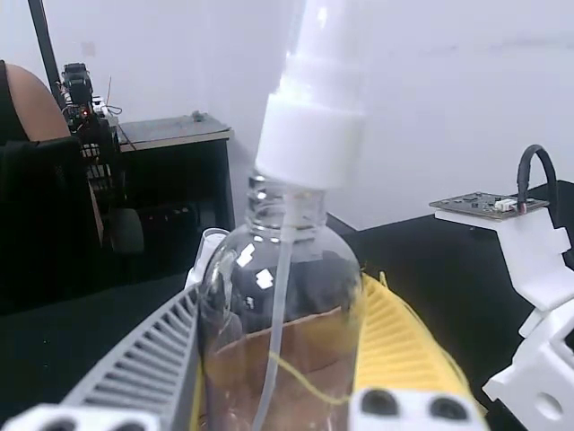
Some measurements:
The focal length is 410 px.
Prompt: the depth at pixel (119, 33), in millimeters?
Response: Approximately 1734 millimeters.

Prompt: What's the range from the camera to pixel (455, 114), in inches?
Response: Approximately 38.2 inches.

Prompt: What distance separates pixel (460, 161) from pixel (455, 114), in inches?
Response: Approximately 4.4 inches.

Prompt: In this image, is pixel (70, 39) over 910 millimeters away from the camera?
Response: Yep.

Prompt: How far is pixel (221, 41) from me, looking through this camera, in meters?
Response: Approximately 1.730 meters.

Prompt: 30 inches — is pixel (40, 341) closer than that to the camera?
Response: Yep.

